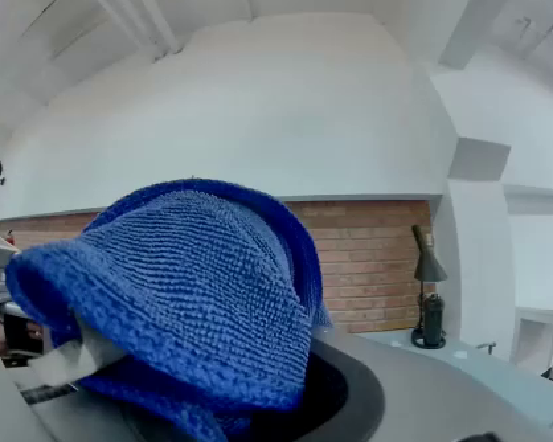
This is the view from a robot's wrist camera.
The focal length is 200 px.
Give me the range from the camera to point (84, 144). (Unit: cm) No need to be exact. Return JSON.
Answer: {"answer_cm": 134}
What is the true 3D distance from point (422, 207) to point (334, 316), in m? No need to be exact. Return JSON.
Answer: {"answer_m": 0.75}
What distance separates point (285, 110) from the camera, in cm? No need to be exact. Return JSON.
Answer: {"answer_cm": 107}
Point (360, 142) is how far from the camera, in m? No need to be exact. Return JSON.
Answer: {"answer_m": 0.96}
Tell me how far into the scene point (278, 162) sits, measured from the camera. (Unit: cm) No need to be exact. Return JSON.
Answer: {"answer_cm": 99}
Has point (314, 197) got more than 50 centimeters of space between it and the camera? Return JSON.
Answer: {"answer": true}
